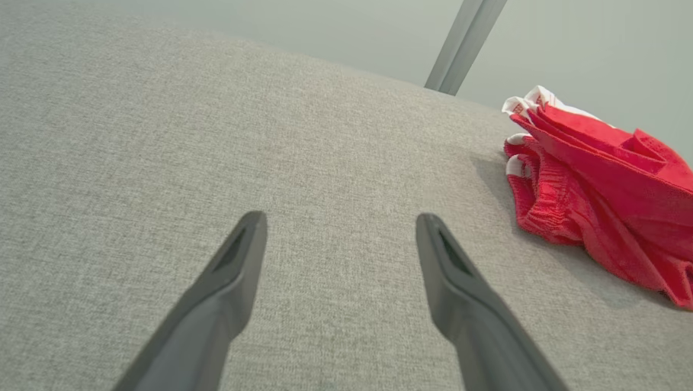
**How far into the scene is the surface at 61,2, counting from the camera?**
330 mm

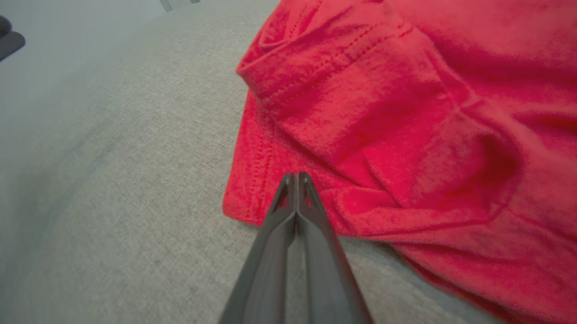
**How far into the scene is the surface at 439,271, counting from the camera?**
74 mm

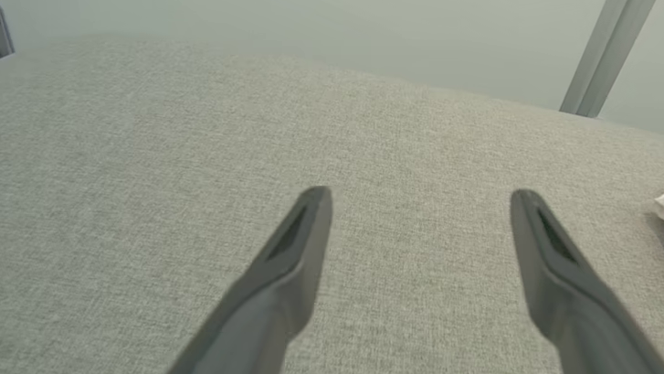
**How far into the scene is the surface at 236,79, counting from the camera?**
385 mm

